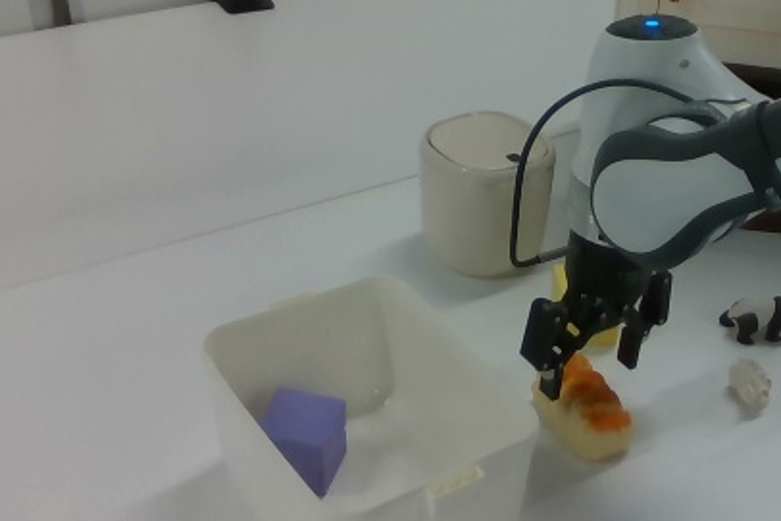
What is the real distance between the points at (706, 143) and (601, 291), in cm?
25.2
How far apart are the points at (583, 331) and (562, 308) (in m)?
0.03
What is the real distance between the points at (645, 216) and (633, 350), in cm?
31.9
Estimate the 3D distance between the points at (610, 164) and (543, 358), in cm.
25.3
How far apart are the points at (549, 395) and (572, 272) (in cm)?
12.2
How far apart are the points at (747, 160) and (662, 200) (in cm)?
6.7
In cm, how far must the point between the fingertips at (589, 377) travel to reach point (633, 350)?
4.8
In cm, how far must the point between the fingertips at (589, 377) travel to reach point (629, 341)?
5.0
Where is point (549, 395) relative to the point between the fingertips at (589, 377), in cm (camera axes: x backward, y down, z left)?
3.7, 1.1, 3.6
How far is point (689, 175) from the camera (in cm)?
75.8
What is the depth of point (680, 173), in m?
0.76
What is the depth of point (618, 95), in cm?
87.0
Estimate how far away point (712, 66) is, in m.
0.86
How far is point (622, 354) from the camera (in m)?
1.09
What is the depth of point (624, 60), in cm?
85.9
